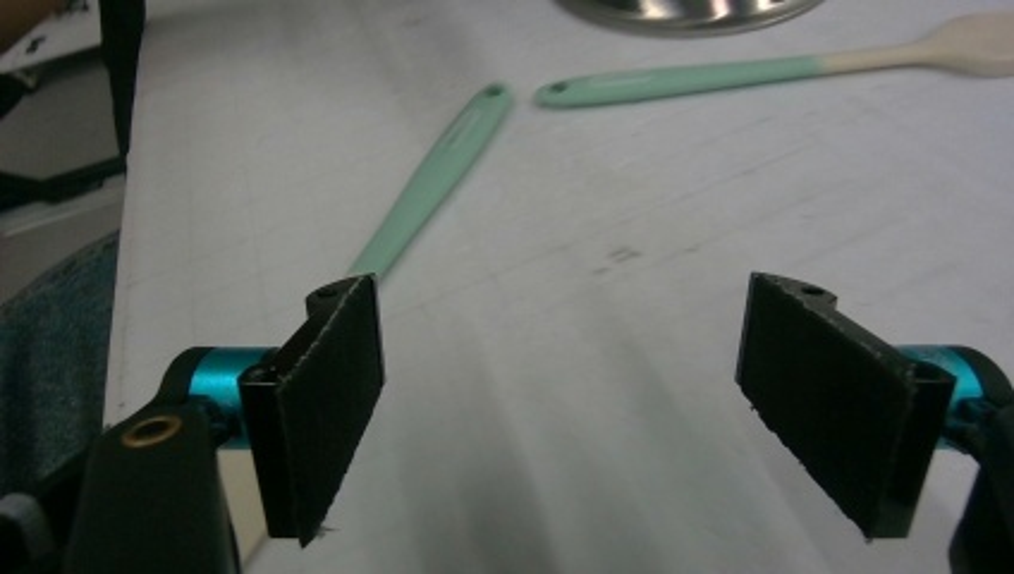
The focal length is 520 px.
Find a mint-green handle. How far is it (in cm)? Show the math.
Location: (625, 87)
Endpoints: (536, 96), (819, 67)
Size in pixels = √((819 - 536)² + (96 - 67)²) = 284 px
Real size ≈ 11.0 cm
Depth = focal length × real size / size in pixels = 520 × 11.0 / 284 = 20.1 cm
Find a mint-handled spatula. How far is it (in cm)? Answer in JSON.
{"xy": [969, 46], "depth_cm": 19.2}
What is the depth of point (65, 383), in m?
0.240
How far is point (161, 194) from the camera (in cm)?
21.4
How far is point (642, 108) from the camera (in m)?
0.205
